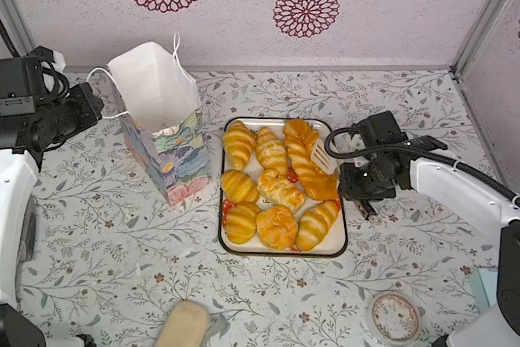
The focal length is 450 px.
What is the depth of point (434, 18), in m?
1.16
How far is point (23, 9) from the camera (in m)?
1.12
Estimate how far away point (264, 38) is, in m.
1.22
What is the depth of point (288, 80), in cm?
122.2
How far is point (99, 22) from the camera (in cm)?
117.2
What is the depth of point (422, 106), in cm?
115.9
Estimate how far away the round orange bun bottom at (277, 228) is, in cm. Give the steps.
Edge pixels: (277, 206), (277, 251)
True size ≈ 8.8 cm
Size in pixels = 251 - 206 = 45 px
Distance from the camera = focal length × true size / size in pixels = 450 × 8.8 / 45 = 88.0 cm
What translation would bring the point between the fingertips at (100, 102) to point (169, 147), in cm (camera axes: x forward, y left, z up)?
1.5, -12.0, -8.2
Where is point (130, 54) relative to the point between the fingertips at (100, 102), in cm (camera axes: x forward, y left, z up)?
10.7, -3.0, 9.8
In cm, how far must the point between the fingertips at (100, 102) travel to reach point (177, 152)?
17.0
